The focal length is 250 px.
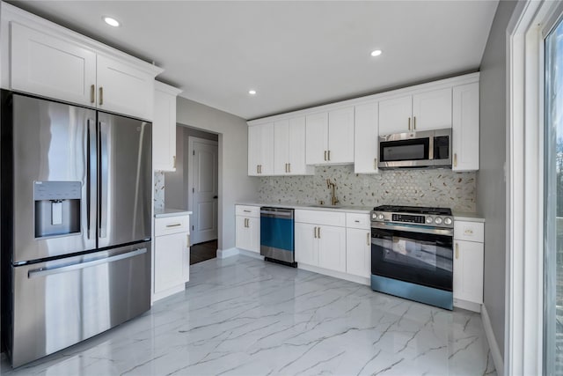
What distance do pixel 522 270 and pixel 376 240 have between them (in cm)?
161

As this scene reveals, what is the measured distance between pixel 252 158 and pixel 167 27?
274cm

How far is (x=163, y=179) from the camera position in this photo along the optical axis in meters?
3.49

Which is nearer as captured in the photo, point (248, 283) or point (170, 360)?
point (170, 360)

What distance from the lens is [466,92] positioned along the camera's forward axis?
105 inches

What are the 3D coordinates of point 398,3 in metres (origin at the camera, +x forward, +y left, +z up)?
(1.74, -0.80, 1.27)

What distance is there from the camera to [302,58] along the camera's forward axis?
2510 millimetres

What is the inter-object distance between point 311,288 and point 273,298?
537mm

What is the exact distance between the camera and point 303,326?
2213 mm

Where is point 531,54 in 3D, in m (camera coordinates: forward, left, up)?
(1.37, -1.35, 0.72)

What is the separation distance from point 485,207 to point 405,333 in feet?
4.35

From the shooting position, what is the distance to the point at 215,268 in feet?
12.3

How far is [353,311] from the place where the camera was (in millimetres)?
2488

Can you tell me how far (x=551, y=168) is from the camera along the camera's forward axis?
129cm

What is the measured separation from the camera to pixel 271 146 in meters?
4.36

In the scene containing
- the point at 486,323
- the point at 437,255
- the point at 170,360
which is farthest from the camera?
the point at 437,255

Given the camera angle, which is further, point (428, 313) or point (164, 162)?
point (164, 162)

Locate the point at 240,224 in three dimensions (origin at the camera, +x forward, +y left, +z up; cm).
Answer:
(436, 70, -62)

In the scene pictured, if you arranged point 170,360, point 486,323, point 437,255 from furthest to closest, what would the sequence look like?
point 437,255, point 486,323, point 170,360

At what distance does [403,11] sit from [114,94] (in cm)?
241

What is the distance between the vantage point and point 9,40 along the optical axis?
167cm

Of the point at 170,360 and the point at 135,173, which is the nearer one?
the point at 170,360

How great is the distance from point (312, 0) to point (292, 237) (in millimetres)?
2829
